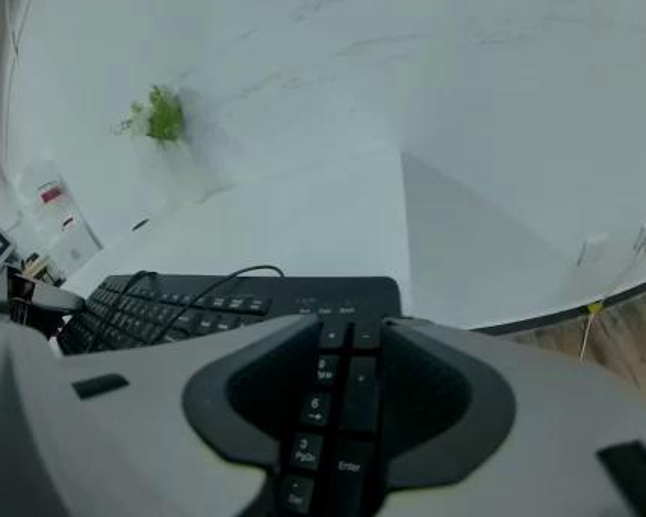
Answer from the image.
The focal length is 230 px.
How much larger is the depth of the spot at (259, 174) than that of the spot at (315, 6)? 28 cm
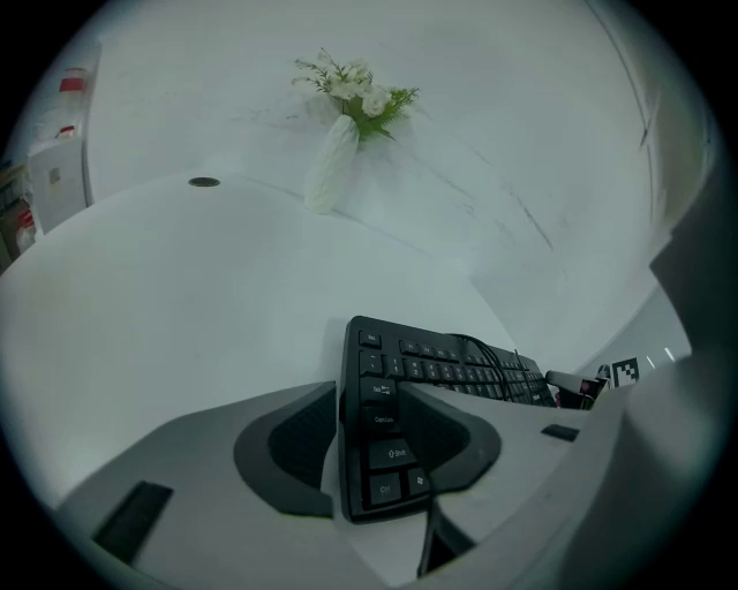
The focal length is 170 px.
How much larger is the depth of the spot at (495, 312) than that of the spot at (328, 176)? 42 cm
